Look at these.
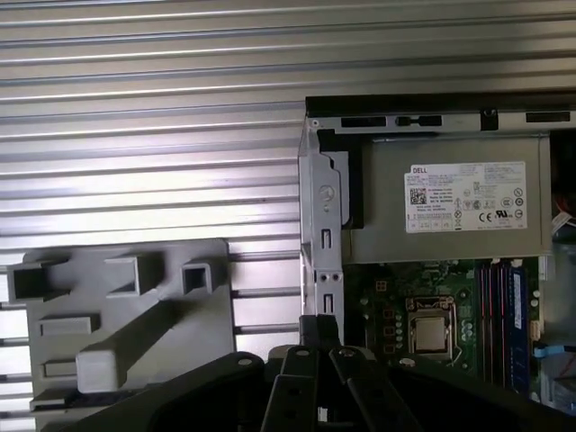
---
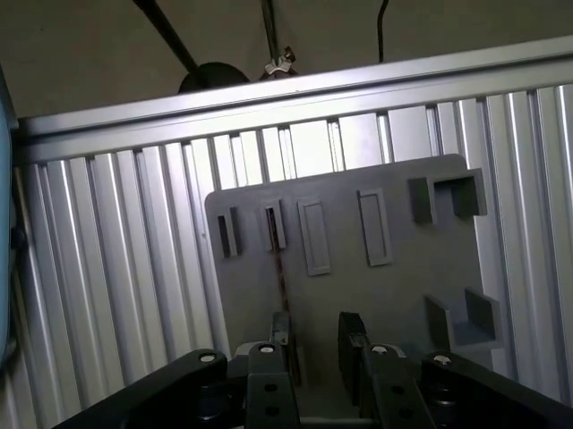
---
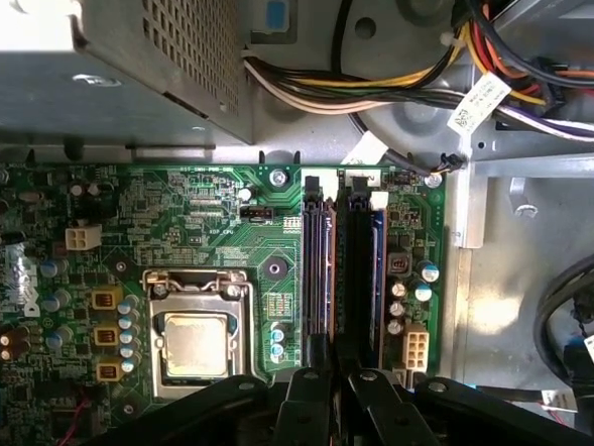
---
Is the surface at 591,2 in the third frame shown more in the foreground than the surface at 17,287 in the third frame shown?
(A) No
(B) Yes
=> B
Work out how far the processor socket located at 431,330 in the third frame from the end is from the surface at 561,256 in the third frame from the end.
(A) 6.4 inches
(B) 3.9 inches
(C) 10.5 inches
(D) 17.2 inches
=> A
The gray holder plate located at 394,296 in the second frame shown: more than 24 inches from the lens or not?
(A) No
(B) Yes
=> A
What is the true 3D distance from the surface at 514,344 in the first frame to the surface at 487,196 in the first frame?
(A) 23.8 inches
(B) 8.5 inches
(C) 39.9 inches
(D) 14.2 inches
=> B
